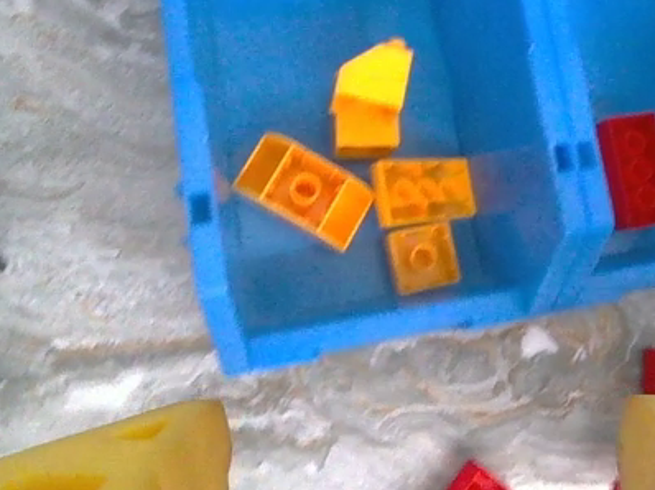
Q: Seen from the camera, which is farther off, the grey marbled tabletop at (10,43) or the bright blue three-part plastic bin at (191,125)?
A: grey marbled tabletop
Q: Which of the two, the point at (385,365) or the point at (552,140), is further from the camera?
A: point at (385,365)
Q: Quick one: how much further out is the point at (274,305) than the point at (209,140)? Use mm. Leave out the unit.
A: 97
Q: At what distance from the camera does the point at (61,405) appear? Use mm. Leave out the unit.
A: 336
